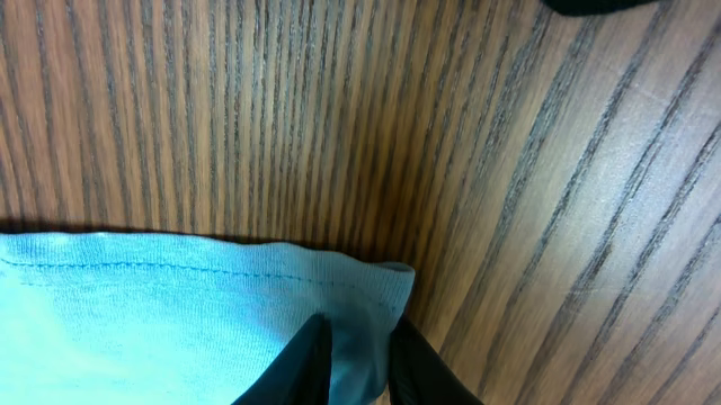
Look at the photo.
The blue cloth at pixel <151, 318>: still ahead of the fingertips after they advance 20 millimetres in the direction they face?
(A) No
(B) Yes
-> (A) No
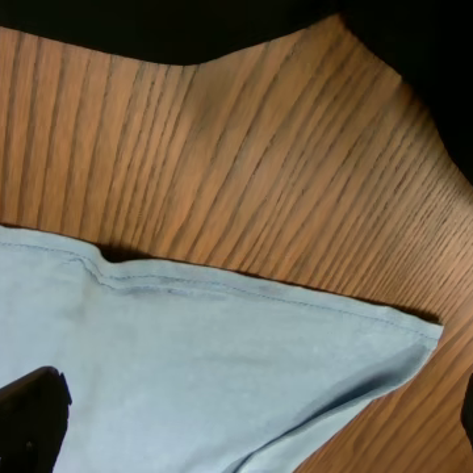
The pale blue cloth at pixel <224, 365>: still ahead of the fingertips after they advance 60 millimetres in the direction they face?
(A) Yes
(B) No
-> (A) Yes
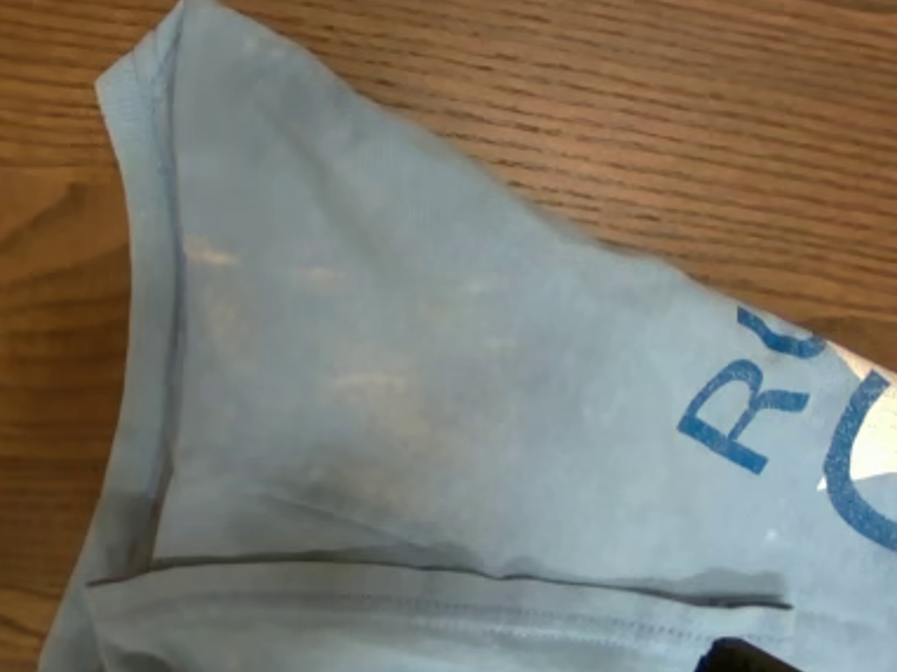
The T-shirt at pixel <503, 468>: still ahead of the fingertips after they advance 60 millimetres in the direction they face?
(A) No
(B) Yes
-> (B) Yes
